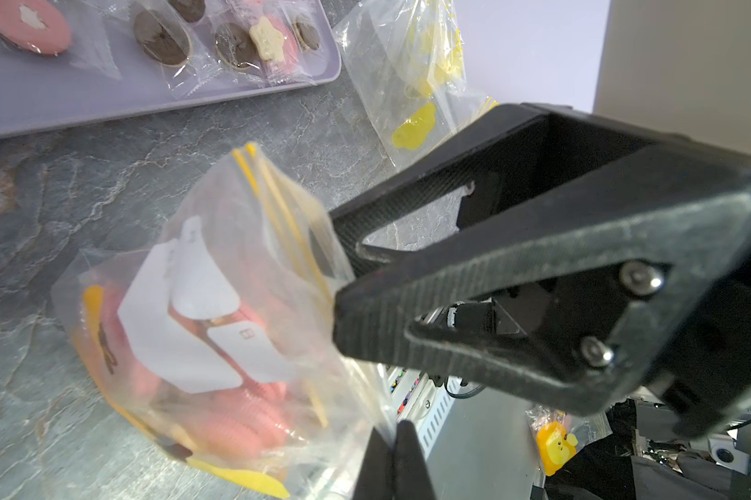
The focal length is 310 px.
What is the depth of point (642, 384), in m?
0.07
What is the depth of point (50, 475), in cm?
16.0
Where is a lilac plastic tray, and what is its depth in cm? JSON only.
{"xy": [30, 105], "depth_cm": 16.6}
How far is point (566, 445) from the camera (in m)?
0.71
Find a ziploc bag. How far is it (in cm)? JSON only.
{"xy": [399, 39], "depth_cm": 33.9}
